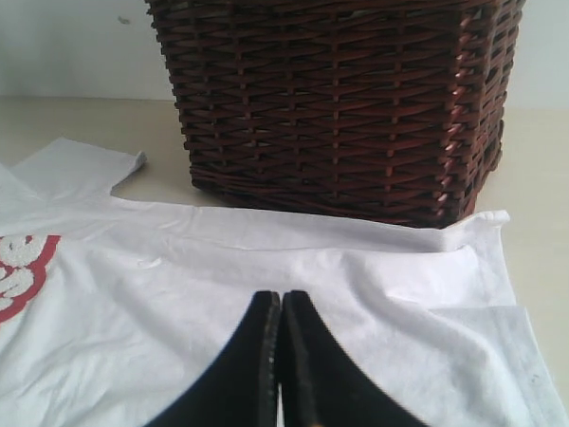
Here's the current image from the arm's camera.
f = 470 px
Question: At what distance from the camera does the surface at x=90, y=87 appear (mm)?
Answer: 793 millimeters.

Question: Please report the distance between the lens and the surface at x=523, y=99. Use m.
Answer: 0.576 meters.

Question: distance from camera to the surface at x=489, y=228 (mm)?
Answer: 379 millimeters.

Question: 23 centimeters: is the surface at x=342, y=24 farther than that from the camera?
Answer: Yes.

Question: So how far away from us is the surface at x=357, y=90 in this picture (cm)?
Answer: 33.1 centimeters.

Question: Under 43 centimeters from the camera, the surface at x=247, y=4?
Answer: Yes.

